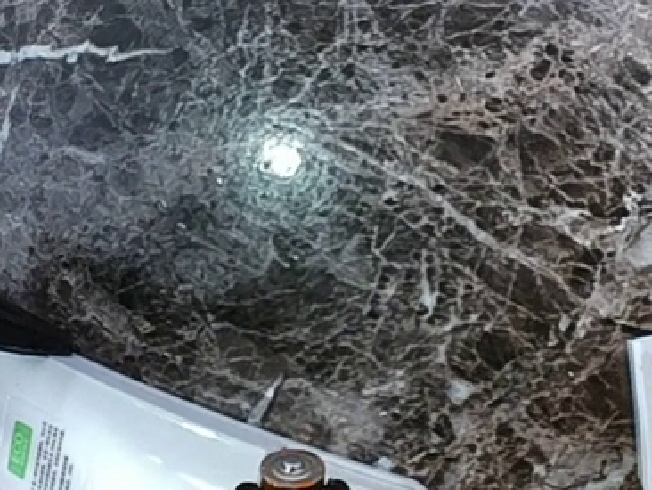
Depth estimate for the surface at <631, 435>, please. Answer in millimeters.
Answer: Around 113 mm.
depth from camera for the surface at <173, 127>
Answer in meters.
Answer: I'd estimate 0.159 m.
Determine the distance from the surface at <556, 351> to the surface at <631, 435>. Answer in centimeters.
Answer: Best guess: 2.5 cm.
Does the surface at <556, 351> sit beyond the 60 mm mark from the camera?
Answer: Yes
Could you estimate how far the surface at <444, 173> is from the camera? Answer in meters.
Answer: Roughly 0.134 m from the viewpoint.
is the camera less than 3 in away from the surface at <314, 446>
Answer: No
